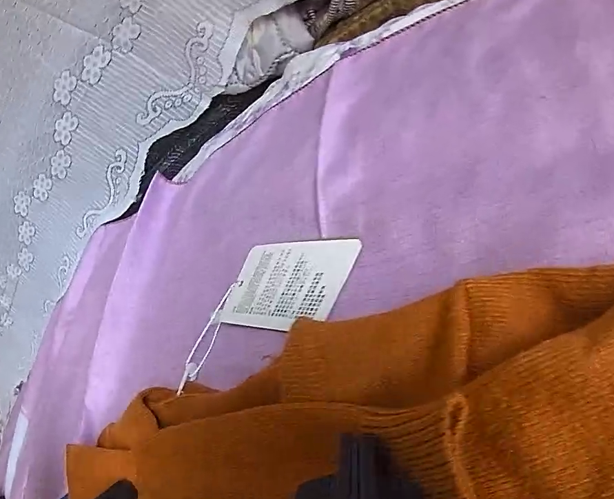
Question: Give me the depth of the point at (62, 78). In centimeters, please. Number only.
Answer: 45.4

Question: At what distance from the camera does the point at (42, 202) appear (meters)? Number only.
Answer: 0.585

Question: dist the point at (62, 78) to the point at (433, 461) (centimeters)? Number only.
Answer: 58.0

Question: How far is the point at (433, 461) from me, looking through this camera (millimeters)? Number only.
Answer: 84

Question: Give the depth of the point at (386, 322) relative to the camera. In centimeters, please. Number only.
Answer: 12.0

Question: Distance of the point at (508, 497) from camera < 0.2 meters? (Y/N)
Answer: Y

